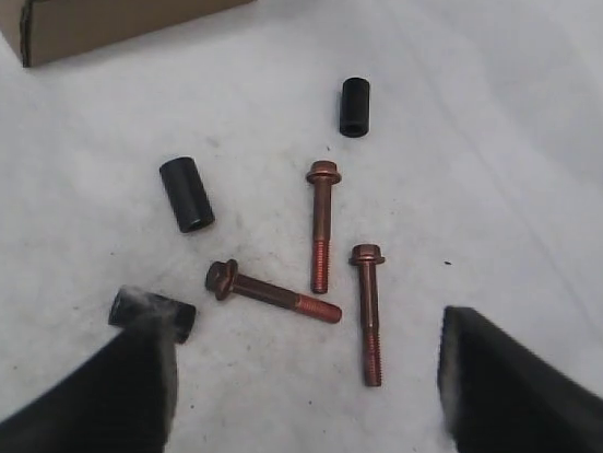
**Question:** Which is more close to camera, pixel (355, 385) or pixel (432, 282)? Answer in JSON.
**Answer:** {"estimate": "pixel (355, 385)"}

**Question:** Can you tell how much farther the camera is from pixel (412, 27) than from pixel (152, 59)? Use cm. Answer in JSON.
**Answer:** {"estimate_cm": 10.7}

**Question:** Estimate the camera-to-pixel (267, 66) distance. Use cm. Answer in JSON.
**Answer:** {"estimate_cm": 32.0}

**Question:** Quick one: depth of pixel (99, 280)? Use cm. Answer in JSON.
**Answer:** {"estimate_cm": 24.0}

